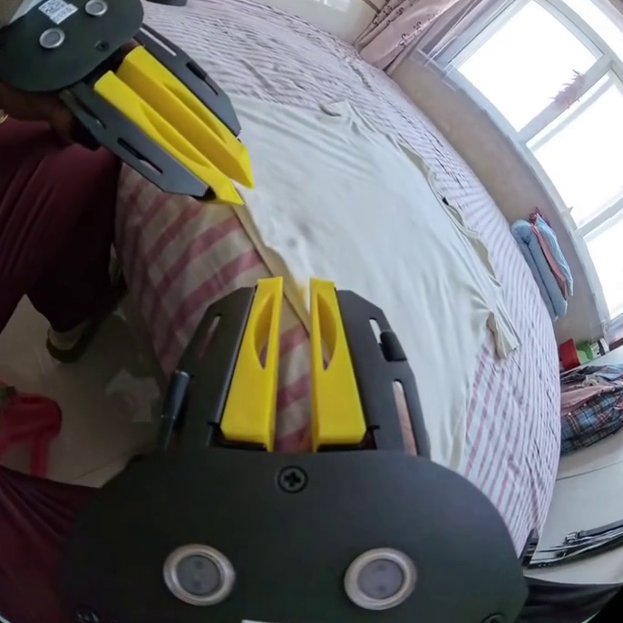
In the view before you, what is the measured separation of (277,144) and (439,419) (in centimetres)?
42.5

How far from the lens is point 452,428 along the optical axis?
280mm

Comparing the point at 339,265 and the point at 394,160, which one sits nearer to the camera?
the point at 339,265

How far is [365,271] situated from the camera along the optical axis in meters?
0.308

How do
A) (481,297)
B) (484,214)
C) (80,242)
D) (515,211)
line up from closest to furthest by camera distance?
(80,242) < (481,297) < (484,214) < (515,211)

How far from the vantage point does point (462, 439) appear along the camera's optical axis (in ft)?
0.898

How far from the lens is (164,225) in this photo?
0.770ft

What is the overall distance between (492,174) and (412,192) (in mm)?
1907

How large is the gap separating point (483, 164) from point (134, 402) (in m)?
2.692

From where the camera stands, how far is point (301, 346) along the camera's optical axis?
220mm

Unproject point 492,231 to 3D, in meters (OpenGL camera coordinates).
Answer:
(0.874, 0.353, -1.005)

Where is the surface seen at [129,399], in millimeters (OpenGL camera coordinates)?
(-541, -281, -626)

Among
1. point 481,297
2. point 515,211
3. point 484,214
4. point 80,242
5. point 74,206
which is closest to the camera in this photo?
point 74,206

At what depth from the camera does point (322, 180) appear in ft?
1.107

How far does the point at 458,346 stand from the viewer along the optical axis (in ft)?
1.237

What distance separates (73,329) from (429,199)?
1.025 m

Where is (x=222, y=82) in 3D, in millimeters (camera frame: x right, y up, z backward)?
(-155, 407, -321)

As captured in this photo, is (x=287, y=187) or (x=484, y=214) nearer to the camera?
(x=287, y=187)

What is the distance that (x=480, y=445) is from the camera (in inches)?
12.72

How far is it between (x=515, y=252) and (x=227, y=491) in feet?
5.417

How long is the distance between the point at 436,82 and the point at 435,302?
2410 millimetres

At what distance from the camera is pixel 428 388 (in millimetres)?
293

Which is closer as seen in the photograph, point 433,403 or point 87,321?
point 433,403
